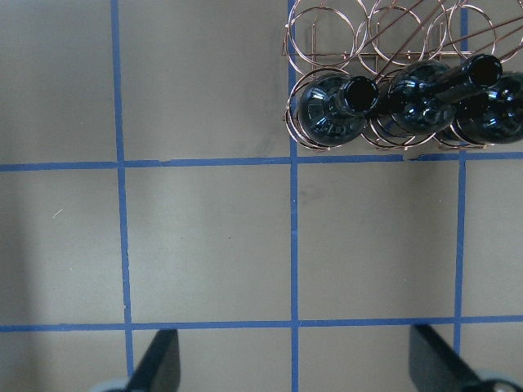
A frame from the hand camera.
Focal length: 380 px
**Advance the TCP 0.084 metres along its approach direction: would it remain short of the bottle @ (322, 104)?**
yes

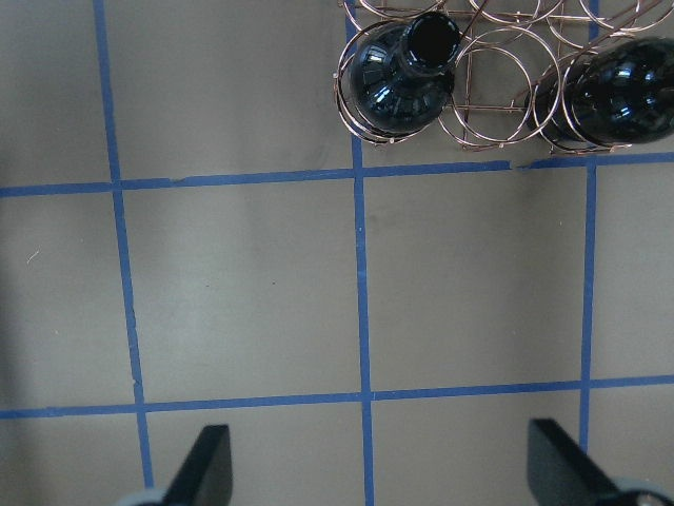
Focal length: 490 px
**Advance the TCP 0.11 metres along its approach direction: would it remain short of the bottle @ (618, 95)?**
yes

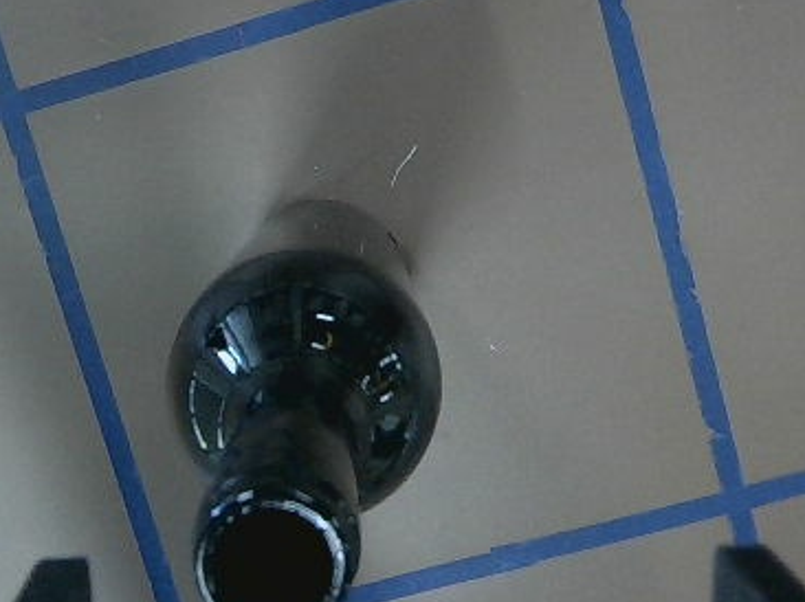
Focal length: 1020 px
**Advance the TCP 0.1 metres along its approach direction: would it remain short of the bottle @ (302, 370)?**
no

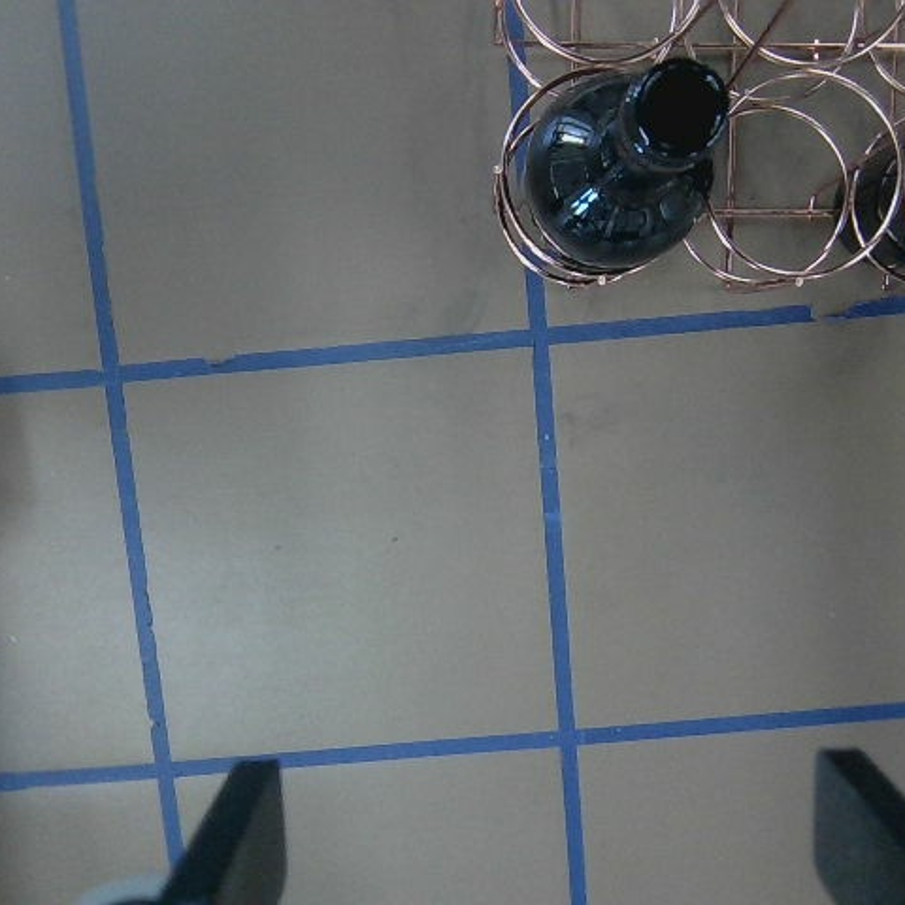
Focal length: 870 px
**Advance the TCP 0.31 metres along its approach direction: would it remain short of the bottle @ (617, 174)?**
no

